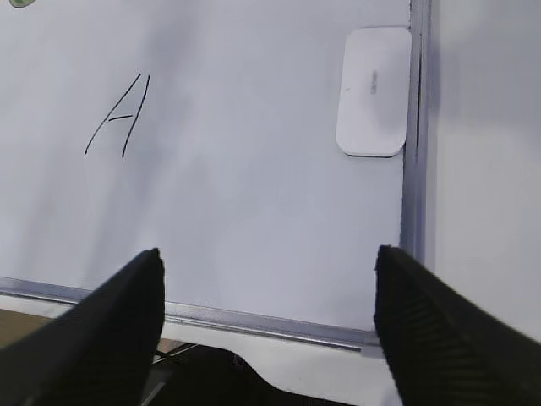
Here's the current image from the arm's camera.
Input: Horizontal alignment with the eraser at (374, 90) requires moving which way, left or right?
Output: right
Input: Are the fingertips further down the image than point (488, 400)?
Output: no
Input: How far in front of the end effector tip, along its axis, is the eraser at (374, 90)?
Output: 280 mm
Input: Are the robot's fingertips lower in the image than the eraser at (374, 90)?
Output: yes
